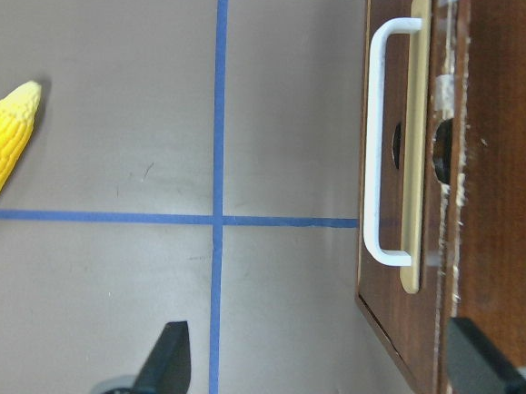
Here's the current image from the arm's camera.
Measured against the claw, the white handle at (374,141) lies right.
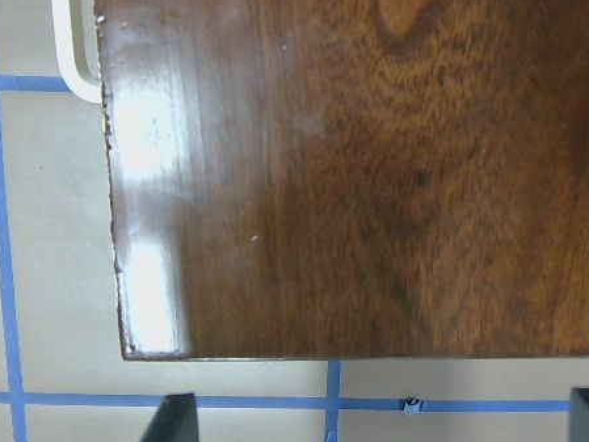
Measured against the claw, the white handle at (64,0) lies left.
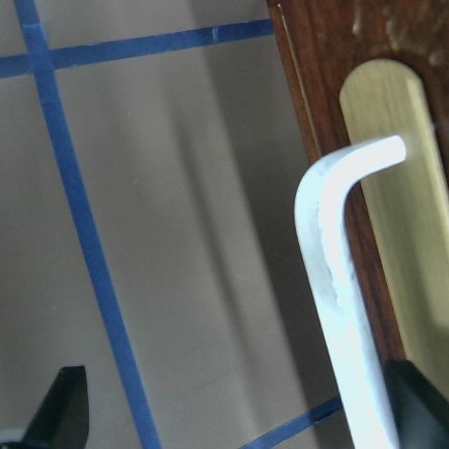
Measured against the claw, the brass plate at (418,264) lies right.
